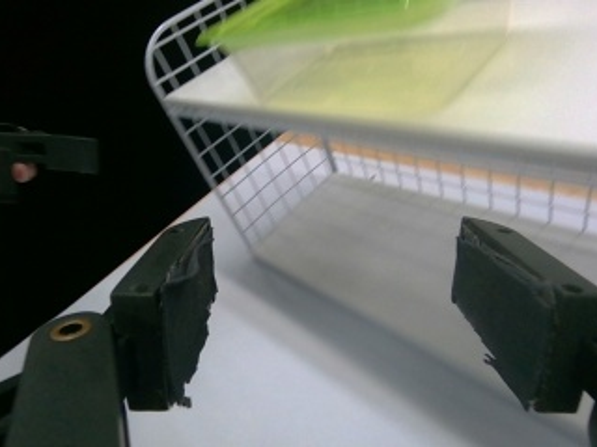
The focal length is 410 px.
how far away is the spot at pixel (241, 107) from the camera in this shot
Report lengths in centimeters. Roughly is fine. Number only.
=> 27
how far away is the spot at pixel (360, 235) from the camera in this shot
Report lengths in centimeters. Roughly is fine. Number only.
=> 43
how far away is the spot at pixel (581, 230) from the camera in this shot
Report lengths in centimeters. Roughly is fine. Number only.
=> 34
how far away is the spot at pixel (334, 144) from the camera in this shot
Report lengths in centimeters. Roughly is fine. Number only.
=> 59
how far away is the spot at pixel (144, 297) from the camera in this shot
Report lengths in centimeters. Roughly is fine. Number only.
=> 7
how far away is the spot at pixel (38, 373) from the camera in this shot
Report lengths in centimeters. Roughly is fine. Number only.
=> 6
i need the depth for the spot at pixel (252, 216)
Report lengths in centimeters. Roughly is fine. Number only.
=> 53
